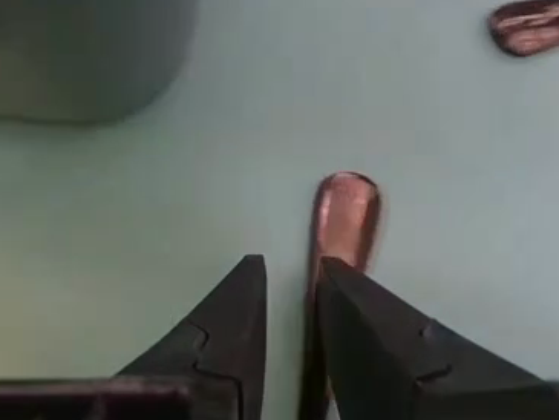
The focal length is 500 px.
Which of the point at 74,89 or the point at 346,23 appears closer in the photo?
the point at 74,89

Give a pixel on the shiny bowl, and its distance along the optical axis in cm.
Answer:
(83, 40), 8.9 cm

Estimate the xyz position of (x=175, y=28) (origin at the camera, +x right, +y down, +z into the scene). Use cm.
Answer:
(-2.6, -4.5, 11.9)

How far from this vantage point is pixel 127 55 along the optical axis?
0.342 feet

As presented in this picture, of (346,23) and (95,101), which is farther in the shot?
(346,23)

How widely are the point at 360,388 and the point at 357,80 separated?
89 millimetres

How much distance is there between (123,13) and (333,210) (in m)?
0.067

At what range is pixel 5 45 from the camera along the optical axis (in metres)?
0.085

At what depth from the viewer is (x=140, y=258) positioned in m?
0.120

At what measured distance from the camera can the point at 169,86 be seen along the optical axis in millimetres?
132

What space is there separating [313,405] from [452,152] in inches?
2.94

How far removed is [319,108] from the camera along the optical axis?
13.6cm

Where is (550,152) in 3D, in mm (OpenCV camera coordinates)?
(74, -16, 140)

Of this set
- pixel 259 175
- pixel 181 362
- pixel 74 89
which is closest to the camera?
pixel 181 362

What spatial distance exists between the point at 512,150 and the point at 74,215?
0.384 feet

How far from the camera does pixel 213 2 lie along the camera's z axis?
0.142 metres

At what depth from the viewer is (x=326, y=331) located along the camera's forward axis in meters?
0.096

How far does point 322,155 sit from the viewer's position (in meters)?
0.132
